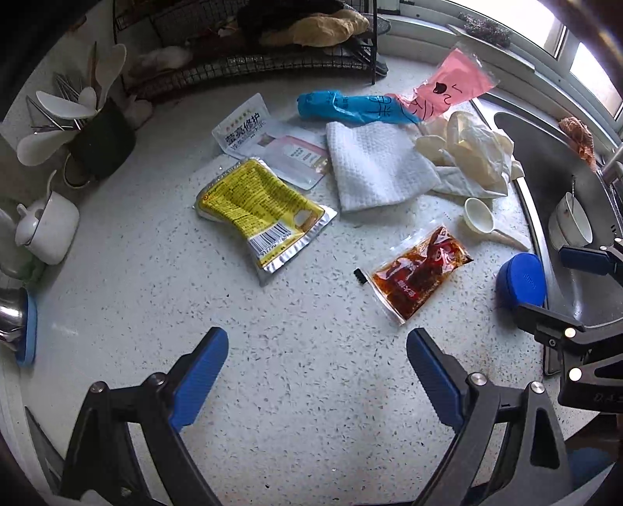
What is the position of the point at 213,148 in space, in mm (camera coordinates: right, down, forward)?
(-102, -114, 200)

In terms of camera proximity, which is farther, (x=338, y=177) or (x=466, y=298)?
(x=338, y=177)

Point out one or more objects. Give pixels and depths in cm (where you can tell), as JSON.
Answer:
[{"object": "utensil holder", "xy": [101, 144]}, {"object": "wire rack", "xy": [274, 55]}, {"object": "white sachet", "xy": [269, 144], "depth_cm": 19.2}, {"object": "yellow foil pouch", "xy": [265, 210], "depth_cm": 16.2}, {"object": "white lidded pot", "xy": [47, 226]}, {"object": "white scoop", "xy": [483, 226], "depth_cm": 14.5}]

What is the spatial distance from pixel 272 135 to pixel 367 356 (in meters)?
0.200

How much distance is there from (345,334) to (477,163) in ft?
0.555

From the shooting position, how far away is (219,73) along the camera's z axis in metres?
0.223

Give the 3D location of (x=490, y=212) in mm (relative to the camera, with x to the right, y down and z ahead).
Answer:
(138, -40, 147)

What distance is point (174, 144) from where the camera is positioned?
0.694 feet

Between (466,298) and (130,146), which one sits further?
(130,146)

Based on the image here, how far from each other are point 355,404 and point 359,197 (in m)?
0.132

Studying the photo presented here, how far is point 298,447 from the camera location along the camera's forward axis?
0.110 meters

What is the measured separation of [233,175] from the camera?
17.3 cm

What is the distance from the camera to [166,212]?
0.176 meters

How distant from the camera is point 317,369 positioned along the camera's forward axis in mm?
128

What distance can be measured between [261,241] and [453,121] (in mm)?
188

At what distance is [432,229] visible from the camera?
0.156 metres

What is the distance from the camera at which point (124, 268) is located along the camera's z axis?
160 mm

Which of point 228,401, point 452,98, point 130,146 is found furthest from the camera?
point 130,146
